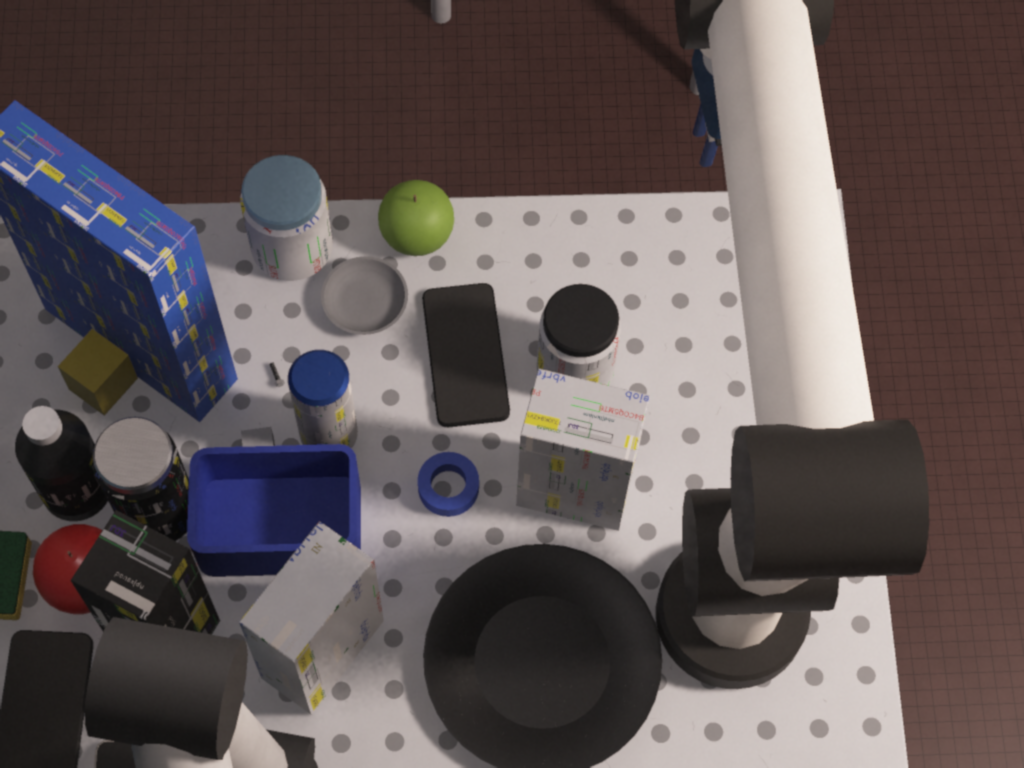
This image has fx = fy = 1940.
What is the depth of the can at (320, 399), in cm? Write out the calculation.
Actual size ≈ 5.2 cm
Edge pixels: (292, 404), (352, 395)
Size in pixels = √((352 − 292)² + (404 − 395)²) = 61 px
Depth = focal length × actual size ÷ size in pixels = 1940 × 5.2 ÷ 61 = 165.4 cm
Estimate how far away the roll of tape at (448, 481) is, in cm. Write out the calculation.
Actual size ≈ 5.9 cm
Edge pixels: (448, 452), (448, 516)
Size in pixels = 516 − 452 = 64 px
Depth = focal length × actual size ÷ size in pixels = 1940 × 5.9 ÷ 64 = 178.8 cm
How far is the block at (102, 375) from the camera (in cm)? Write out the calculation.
Actual size ≈ 6.4 cm
Edge pixels: (73, 349), (123, 394)
Size in pixels = √((123 − 73)² + (394 − 349)²) = 67 px
Depth = focal length × actual size ÷ size in pixels = 1940 × 6.4 ÷ 67 = 185.3 cm
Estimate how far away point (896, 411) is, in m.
2.515
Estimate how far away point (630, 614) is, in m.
1.698
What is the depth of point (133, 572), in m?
1.508
